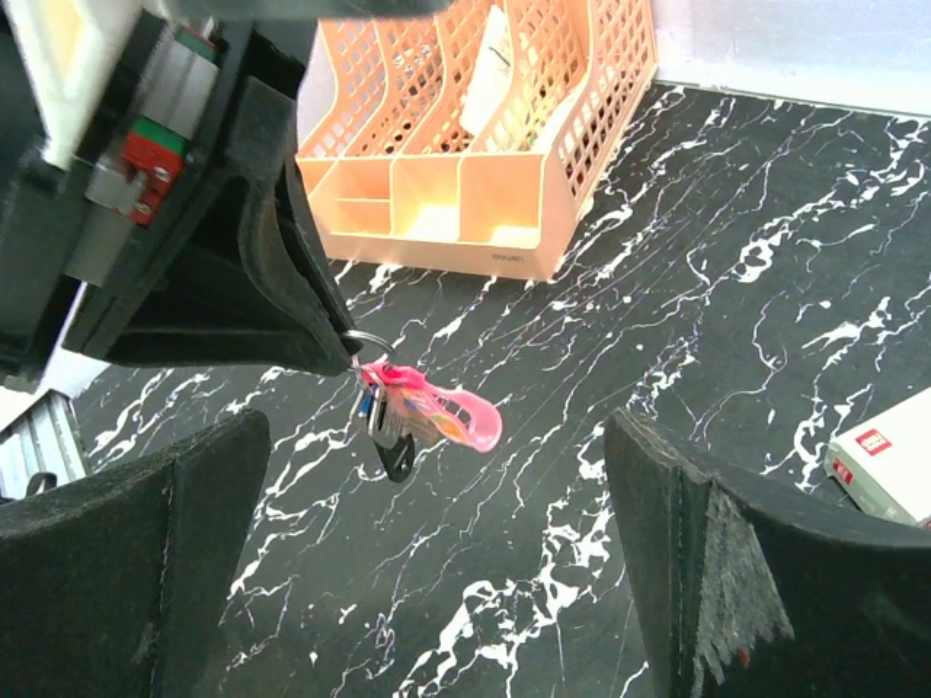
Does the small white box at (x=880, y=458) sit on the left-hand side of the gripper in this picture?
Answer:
no
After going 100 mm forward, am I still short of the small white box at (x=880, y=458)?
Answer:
no
